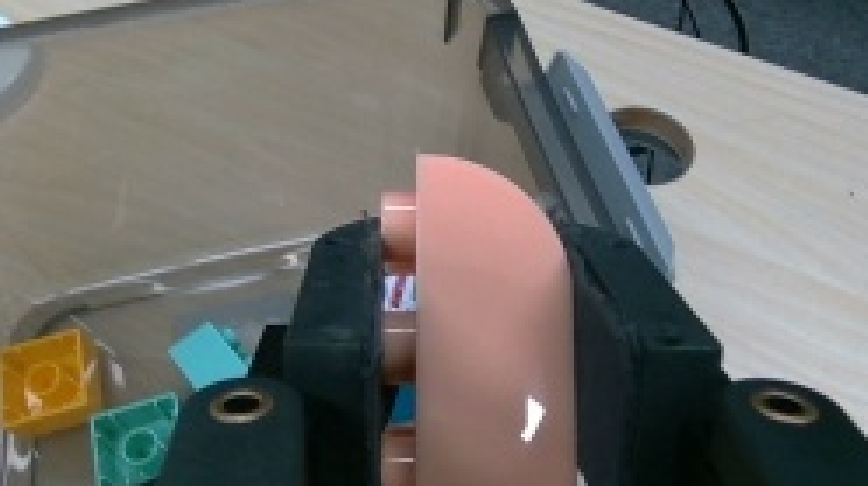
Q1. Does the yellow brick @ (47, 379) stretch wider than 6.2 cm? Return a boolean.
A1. false

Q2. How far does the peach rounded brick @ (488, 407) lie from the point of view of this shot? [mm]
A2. around 86 mm

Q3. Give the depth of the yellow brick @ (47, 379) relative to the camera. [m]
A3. around 0.293 m

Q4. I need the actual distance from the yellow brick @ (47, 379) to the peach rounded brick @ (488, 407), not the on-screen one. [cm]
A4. around 25.6 cm

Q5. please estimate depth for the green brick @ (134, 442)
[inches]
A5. around 10.9 in

